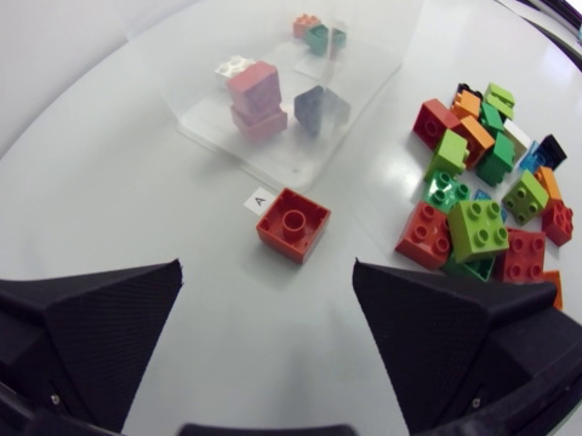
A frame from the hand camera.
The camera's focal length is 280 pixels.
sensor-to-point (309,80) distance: 0.106 meters
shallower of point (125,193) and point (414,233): point (414,233)
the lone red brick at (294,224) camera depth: 0.166 meters
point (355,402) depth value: 0.129 meters
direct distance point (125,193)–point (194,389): 0.157 meters
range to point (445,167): 0.168 meters
